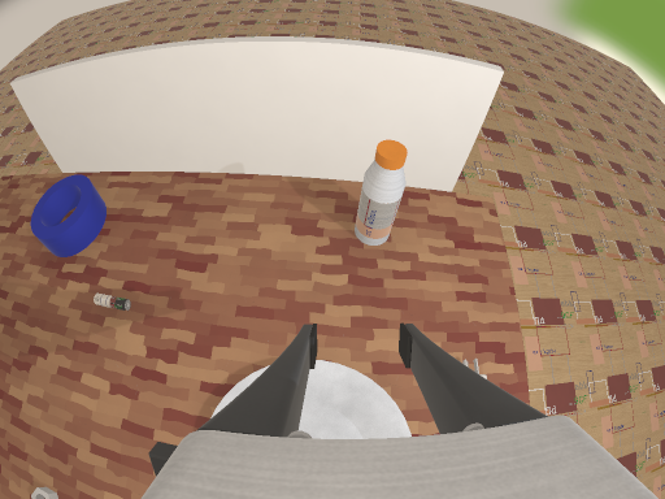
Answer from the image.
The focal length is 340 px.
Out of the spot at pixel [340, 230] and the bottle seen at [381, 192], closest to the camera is the bottle seen at [381, 192].
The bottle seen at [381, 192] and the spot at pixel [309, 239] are twelve centimetres apart.
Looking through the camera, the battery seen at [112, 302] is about thirty-four centimetres away.
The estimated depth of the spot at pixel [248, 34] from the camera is two hundred twenty-three centimetres.
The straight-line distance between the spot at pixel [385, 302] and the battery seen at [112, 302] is thirty-two centimetres.
